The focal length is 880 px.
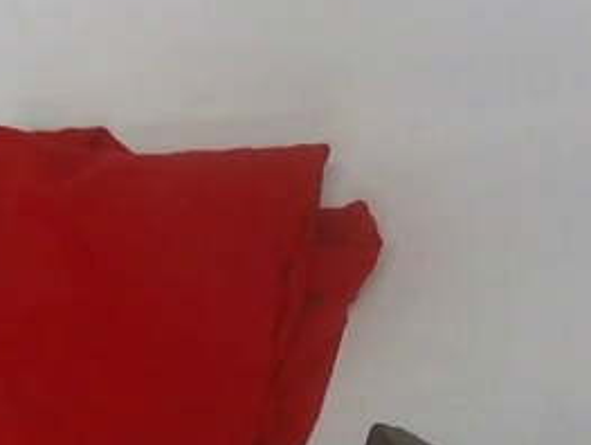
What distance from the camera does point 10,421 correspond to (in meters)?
0.402

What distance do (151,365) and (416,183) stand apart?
0.492ft

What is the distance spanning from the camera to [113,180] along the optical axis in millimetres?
436

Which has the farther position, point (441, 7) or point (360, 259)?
point (441, 7)

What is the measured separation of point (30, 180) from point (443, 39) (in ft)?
0.714

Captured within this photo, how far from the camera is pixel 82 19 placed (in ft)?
1.738

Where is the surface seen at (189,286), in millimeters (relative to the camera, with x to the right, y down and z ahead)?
(-50, 30, 407)

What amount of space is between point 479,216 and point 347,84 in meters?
0.099

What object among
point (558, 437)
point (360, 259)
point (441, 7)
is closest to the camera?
point (558, 437)

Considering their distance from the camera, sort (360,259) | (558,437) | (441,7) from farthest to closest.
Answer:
(441,7) → (360,259) → (558,437)

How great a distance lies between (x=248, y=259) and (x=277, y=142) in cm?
7.9

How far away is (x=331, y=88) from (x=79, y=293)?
0.536ft

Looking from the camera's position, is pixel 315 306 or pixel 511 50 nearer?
pixel 315 306

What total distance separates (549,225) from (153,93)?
21.9cm

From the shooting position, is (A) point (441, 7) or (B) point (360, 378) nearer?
(B) point (360, 378)

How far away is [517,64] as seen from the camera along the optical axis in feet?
1.449

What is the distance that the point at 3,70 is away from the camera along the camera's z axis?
0.531 meters

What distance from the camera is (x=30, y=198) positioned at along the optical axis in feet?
1.459

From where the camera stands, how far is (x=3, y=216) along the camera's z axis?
1.463 feet

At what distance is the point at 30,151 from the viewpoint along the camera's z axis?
1.495ft

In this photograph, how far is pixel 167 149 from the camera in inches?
18.69

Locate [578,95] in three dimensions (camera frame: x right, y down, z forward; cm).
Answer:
(12.4, -5.5, 42.7)

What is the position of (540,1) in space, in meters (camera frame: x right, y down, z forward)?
(0.112, -0.102, 0.452)
